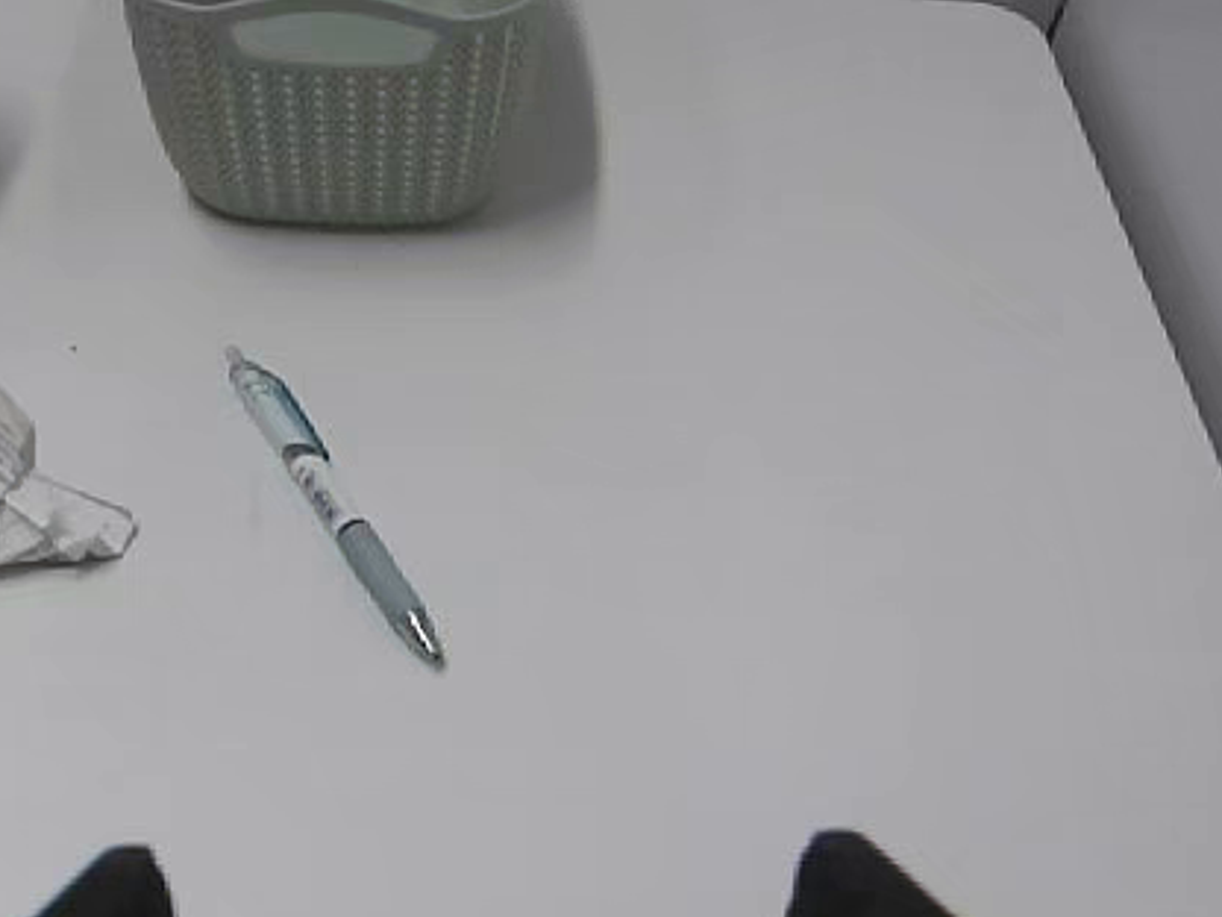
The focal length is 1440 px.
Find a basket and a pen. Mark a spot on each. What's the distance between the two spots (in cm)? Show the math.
Basket: pixel (339, 113), depth ≈ 49.2 cm
Pen: pixel (268, 395), depth ≈ 47.9 cm
Difference in the image plane ≈ 10.0 cm
Depth difference = 49.2 - 47.9 = 1.3 cm
Straight-line distance = √(difference in the image plane² + depth difference²) = √(10.0² + 1.3²) = 10.1 cm
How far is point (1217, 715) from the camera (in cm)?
43.1
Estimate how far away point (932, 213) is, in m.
0.575
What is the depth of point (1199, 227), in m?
0.560
